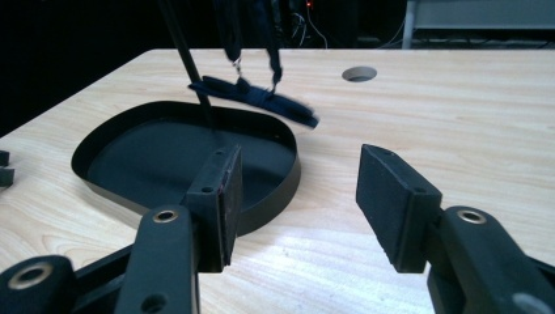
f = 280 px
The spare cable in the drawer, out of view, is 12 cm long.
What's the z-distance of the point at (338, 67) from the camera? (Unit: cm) 44.2 cm.
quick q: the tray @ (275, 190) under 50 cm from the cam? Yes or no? Yes.
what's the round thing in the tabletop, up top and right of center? a cable hole
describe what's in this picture Two gripper fingers reach over a light wood-look table with a rounded tray-like base, a pole and some hanging straps.
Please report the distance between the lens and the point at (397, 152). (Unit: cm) 28.4 cm.
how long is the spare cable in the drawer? The spare cable is 12 cm long.
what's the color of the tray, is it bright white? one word Black
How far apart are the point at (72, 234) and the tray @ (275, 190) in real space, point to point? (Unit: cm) 21.8 cm.
